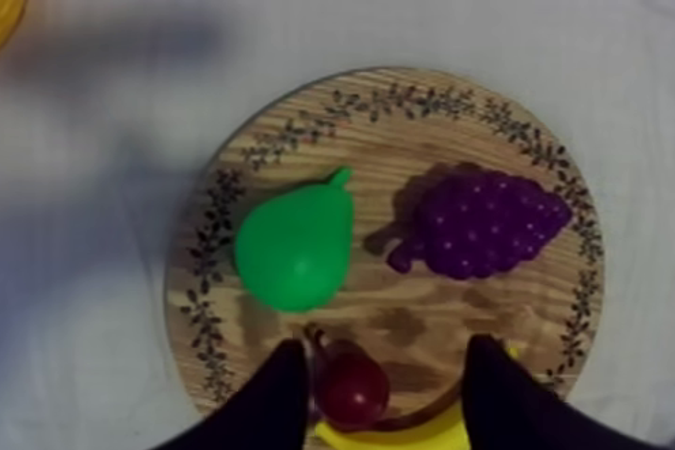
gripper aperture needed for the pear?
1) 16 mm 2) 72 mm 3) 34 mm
2

